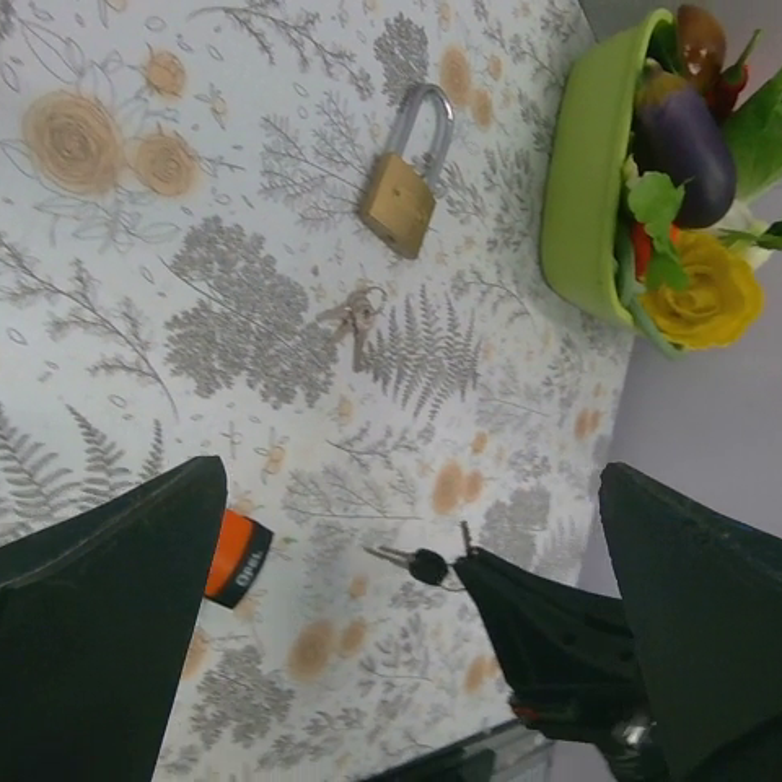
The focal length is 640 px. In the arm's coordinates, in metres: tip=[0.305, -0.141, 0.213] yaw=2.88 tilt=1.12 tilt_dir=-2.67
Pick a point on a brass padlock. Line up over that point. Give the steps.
Brass padlock: at (398, 204)
Spot straight below the gripper: (8, 380)
Error right in the picture ≈ 0.228 m
Error up in the picture ≈ 0.077 m
Picture right, in the arm's axes = (cos(yaw), sin(yaw)) = (cos(2.88), sin(2.88)) = (-0.966, 0.259)
Picture up, in the arm's axes = (-sin(yaw), cos(yaw)) = (-0.259, -0.966)
Move = error right × picture right + error up × picture up = 0.228 × (-0.966, 0.259) + 0.077 × (-0.259, -0.966) = (-0.240, -0.015) m
New position = tip + move = (0.305, -0.141) + (-0.240, -0.015) = (0.065, -0.156) m
Distance to move = √((-0.240)² + (-0.015)²) = 0.240 m
Already lined up (within 0.02 m)? 0.240 ≥ 0.02, so no
